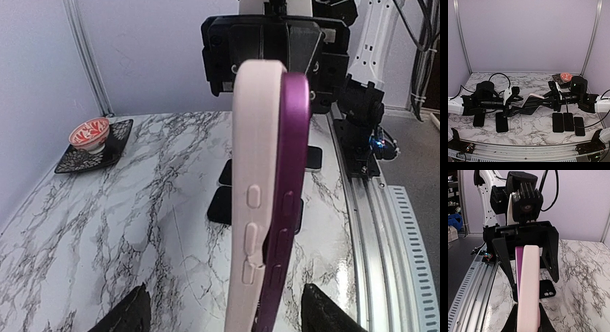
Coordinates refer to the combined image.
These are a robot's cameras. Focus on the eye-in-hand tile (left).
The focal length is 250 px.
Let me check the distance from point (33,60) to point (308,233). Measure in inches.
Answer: 30 in
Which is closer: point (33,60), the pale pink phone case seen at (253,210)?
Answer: the pale pink phone case seen at (253,210)
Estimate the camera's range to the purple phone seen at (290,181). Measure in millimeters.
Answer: 61 mm
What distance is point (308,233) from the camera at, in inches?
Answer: 13 in
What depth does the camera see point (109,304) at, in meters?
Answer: 0.29 m
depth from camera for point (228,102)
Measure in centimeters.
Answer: 72 cm
